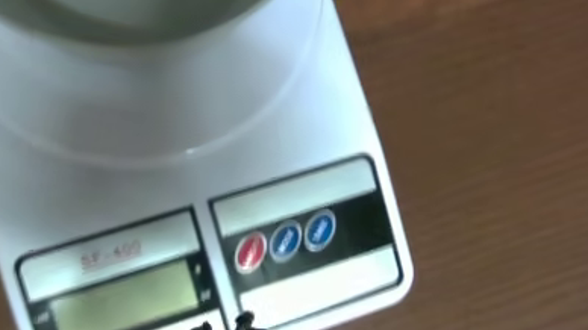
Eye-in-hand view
Q1. The scale located at 168,170 further away than the spot at pixel 584,124?
A1. No.

Q2. Which is farther from the spot the photo was taken from, the spot at pixel 456,87 or the spot at pixel 9,232?
A2. The spot at pixel 456,87.

Q3. Give me the direct distance from the scale located at 168,170 to the spot at pixel 99,67.
A3. Roughly 1.7 in.

Q4. How far is the spot at pixel 559,114 from where the picture was taken?
A4. Roughly 10.0 in.

Q5. What's the range from the camera to the spot at pixel 331,38?
A5. Roughly 8.1 in.

Q6. How far is the spot at pixel 99,67 from where the picture was taken?
A6. Roughly 6.5 in.

